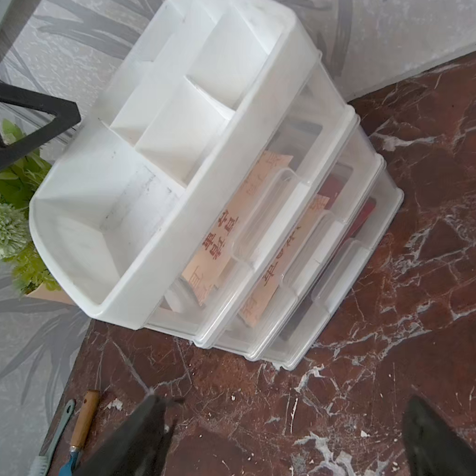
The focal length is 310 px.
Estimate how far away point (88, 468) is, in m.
0.068
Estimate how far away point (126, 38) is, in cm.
51.8
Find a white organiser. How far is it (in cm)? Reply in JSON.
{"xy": [221, 88], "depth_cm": 25.6}
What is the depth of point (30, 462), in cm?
65.1
